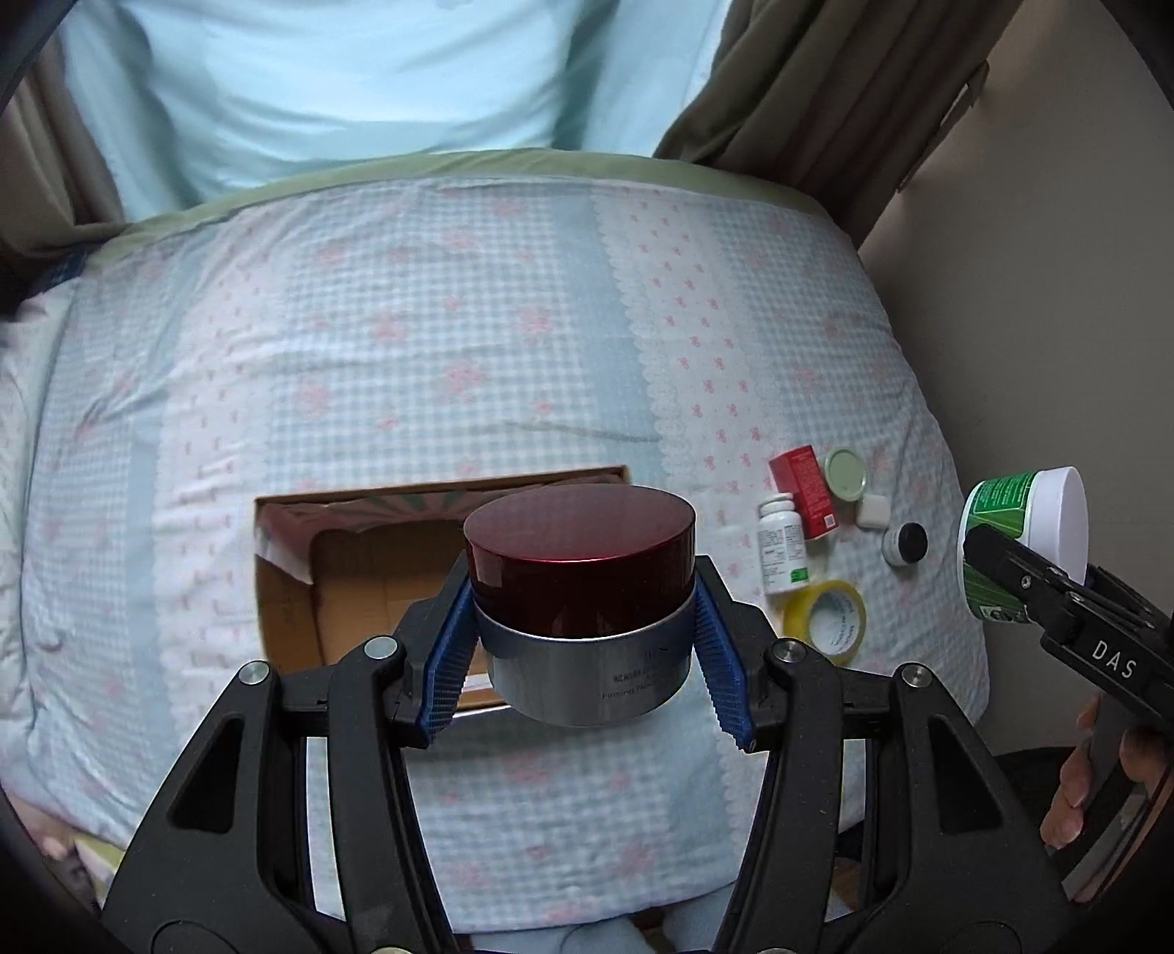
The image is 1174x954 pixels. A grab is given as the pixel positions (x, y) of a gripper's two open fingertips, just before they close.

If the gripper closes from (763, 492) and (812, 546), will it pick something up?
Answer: Yes

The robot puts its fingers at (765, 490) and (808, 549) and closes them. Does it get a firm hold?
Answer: Yes

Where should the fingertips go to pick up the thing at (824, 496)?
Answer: [[770, 489], [817, 544]]

